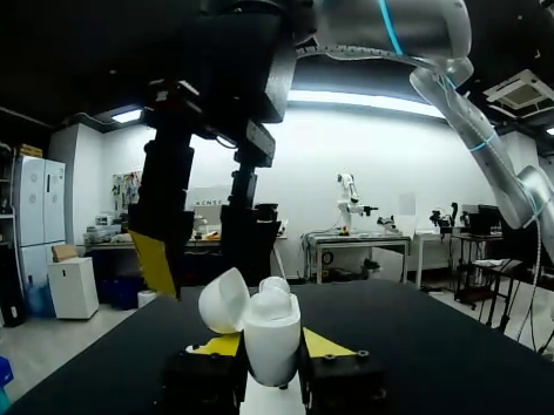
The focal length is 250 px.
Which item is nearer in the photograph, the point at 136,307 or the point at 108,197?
the point at 136,307

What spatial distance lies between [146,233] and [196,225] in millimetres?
3112

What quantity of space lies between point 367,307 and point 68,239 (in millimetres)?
3685

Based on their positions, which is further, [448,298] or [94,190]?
[94,190]

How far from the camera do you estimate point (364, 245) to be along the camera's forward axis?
2.236 meters

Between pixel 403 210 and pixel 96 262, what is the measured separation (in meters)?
3.893

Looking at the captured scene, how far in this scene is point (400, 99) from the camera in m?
2.824

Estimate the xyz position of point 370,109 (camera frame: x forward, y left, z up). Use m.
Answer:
(3.275, -1.354, 1.476)

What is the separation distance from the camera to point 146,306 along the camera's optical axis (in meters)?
0.499

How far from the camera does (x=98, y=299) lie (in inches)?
84.35

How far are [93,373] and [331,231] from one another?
274.9 centimetres

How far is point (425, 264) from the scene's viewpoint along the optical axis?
10.316ft

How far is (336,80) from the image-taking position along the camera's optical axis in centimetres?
285.6

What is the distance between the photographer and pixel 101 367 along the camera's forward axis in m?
0.227

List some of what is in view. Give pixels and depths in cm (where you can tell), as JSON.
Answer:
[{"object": "lid", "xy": [225, 300]}, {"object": "case", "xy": [271, 338], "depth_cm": 8.2}]

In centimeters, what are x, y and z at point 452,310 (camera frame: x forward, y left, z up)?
(39.2, -37.2, -20.3)

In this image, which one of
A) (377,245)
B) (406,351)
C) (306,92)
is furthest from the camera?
(306,92)

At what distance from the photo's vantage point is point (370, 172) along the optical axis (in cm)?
317.2
